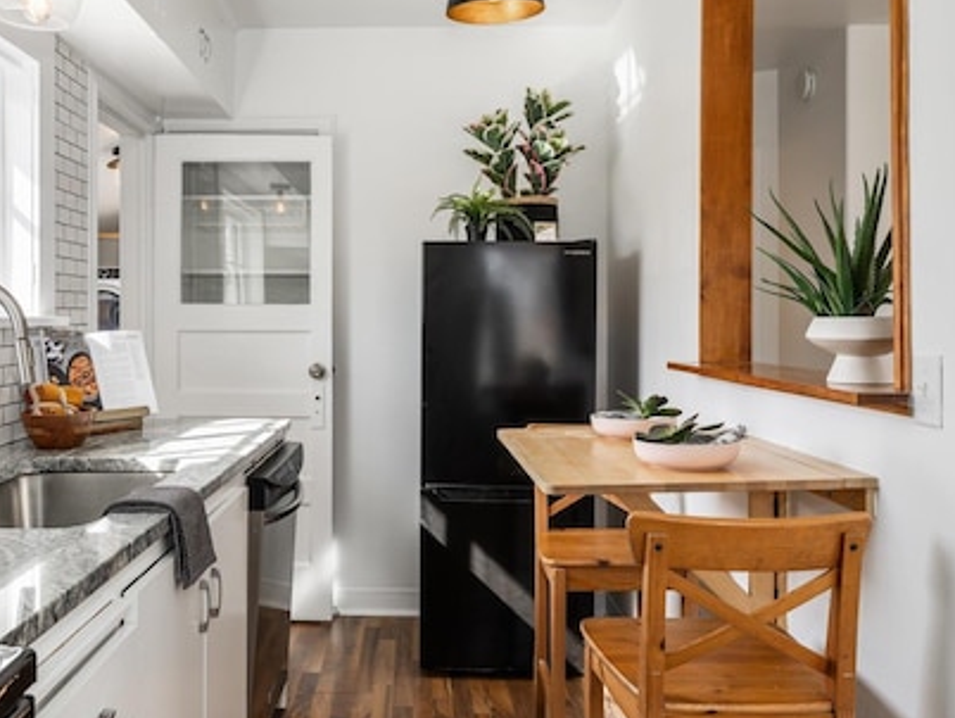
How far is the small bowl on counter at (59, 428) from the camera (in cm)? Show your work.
Edge pixels: (23, 426), (89, 426)
Actual span ≈ 16.9 cm
Span in the image = 89 − 23 = 66 px
Focal length ≈ 900 px
Distance from the camera = focal length × actual span / span in the image = 900 × 16.9 / 66 = 230.5 cm
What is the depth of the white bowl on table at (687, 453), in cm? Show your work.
Edge pixels: (633, 451), (740, 453)
Actual span ≈ 22.3 cm
Span in the image = √((740 − 633)² + (453 − 451)²) = 107 px
Distance from the camera = focal length × actual span / span in the image = 900 × 22.3 / 107 = 187.6 cm
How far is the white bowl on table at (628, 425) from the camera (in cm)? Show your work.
Edge pixels: (591, 415), (672, 422)
Actual span ≈ 21.8 cm
Span in the image = √((672 − 591)² + (422 − 415)²) = 81 px
Distance from the camera = focal length × actual span / span in the image = 900 × 21.8 / 81 = 242.2 cm
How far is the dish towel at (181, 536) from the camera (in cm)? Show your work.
Edge pixels: (131, 492), (212, 571)
Actual span ≈ 21.0 cm
Span in the image = √((212 − 131)² + (571 − 492)²) = 113 px
Distance from the camera = focal length × actual span / span in the image = 900 × 21.0 / 113 = 167.3 cm
